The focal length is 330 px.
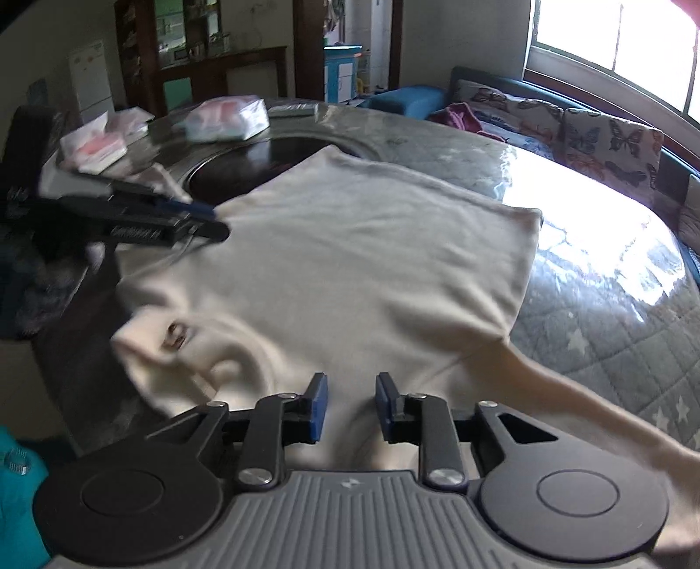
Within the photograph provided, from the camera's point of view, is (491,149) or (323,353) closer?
(323,353)

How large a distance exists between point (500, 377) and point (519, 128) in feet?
5.629

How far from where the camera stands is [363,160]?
0.388 metres

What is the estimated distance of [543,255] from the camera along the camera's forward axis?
275 millimetres

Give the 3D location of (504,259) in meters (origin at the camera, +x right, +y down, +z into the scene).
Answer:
(0.129, -0.037, 0.253)

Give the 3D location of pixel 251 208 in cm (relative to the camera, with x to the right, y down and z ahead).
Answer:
(-10.1, -9.6, 30.4)

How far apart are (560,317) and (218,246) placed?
0.287m

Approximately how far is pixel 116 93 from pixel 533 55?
4759 millimetres

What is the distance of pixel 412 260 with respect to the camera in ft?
0.818

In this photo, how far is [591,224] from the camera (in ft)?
1.078

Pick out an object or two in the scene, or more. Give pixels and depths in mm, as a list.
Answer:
- collar label (175, 337): 180 mm
- T-shirt (350, 263): 246 mm

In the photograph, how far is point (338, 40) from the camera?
292.2cm

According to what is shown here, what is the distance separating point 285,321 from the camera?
20.1 cm

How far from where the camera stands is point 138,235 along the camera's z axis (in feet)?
0.588

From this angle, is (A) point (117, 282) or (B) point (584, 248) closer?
(A) point (117, 282)

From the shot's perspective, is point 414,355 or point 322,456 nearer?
point 322,456

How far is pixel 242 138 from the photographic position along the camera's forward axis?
1.489ft

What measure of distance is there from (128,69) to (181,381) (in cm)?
479.9
